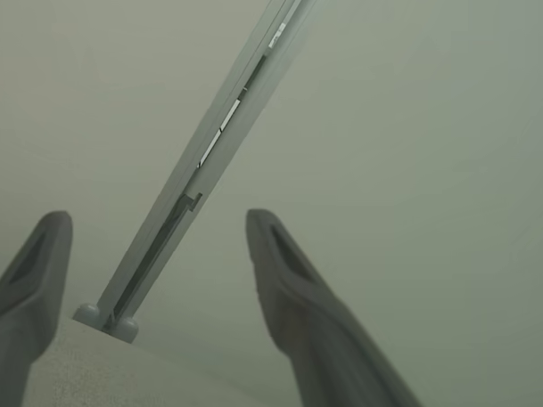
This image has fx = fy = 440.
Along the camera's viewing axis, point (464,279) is 86.6 centimeters out.
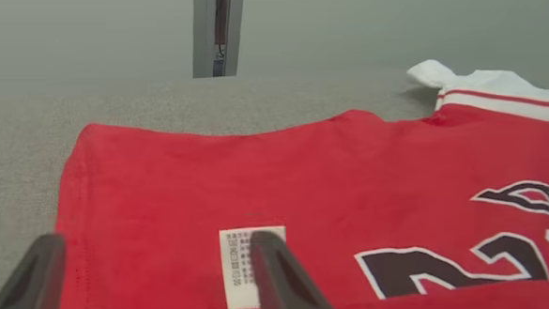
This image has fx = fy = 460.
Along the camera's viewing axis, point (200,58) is 69.3 centimeters out.
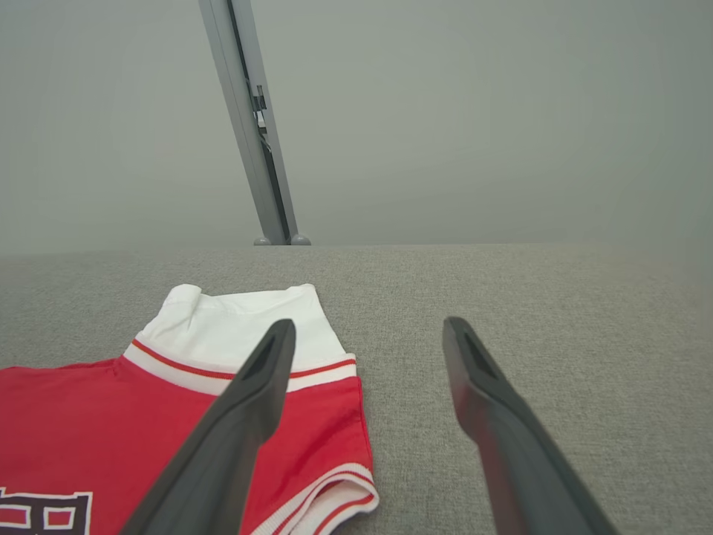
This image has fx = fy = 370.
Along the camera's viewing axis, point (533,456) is 6.3 centimeters out.
